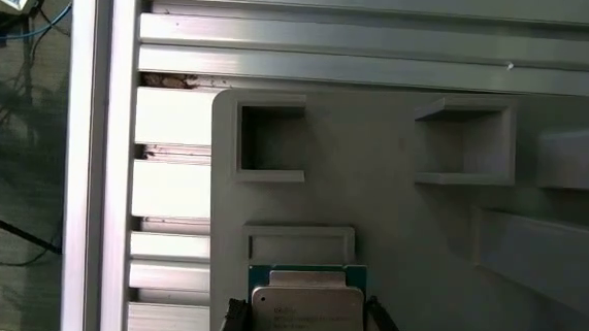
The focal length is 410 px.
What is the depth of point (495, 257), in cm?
20.1
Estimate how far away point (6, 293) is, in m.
1.077
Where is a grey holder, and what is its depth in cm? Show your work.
Pixel: (466, 134)
Opposite edges: (419, 139), (514, 141)
Apparent size = √((514 − 419)² + (141 − 139)²) = 95 px
Real size ≈ 4.9 cm
Depth = focal length × real size / apparent size = 410 × 4.9 / 95 = 21.1 cm
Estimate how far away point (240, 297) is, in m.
0.217
